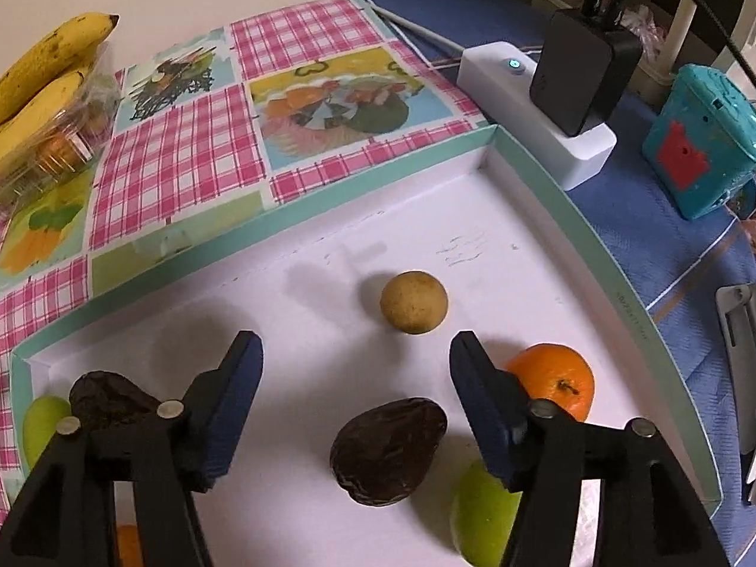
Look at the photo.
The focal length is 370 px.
> What's the round tan fruit at x=413, y=301's width? In millimetres, please. A rough figure will do.
26 millimetres
> What distance separates the green fruit at x=483, y=519 from the round tan fruit at x=413, y=301? In millimetres, please. A rough figure will do.
84 millimetres
> Which is the closer of the two, the green fruit at x=483, y=519 or the round tan fruit at x=413, y=301?
the green fruit
> Estimate how far the orange at x=558, y=380 lies from the dark wrinkled fruit at x=388, y=454 in the physical scene. In millimetres, please. A rough figure will do.
63 millimetres
